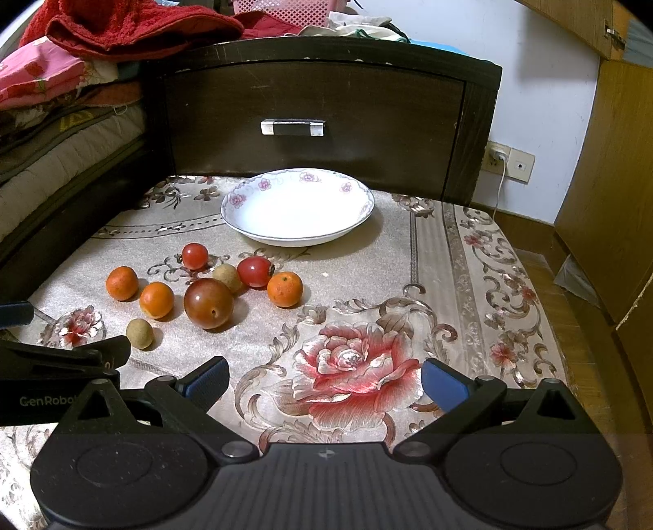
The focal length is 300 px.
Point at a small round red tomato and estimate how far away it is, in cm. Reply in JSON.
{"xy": [255, 269], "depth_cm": 26.7}
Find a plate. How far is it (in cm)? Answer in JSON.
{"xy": [302, 206], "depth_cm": 38.1}
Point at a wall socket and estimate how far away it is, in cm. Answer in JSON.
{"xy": [520, 162], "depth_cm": 67.4}
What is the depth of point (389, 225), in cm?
36.4
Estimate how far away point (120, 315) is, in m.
0.24
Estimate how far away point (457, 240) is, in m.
0.34
